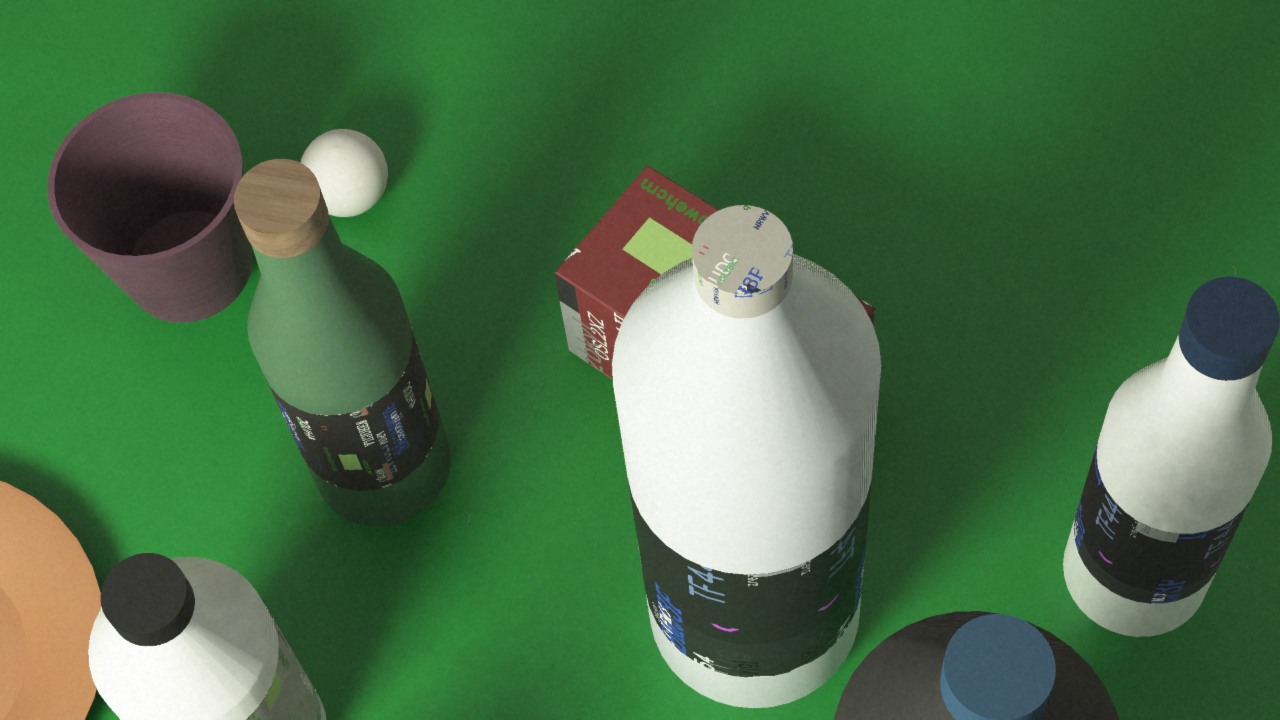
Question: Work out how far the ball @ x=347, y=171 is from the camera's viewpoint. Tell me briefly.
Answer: 102.0 centimetres.

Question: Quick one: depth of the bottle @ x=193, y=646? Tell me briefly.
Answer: Estimated at 81.0 centimetres.

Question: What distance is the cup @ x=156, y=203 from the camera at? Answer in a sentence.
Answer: I'd say 104.4 centimetres.

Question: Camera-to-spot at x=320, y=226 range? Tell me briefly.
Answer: Roughly 79.7 centimetres.

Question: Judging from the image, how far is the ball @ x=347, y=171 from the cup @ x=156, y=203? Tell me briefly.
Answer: Looks like 9.4 centimetres.

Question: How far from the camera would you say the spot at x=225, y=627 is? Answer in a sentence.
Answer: It's about 82.1 centimetres away.

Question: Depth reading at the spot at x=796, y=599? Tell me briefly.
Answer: Close to 83.2 centimetres.

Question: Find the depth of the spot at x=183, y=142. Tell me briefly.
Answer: 101.4 centimetres, roughly.

